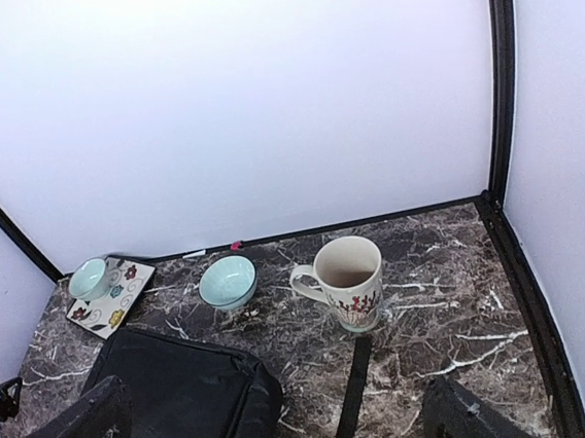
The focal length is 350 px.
> the point at column 49, row 63 further than 0.2 m from cam
Return a boolean.
true
> So how far away from us is the point at column 476, row 392 in this picture (metres)?
~0.407 m
> Distance, the point at column 176, row 231 to the point at column 476, row 392 (metres)?
~0.678 m
> In this image, which is closer: the point at column 67, row 366 or the point at column 349, row 331?
the point at column 349, row 331
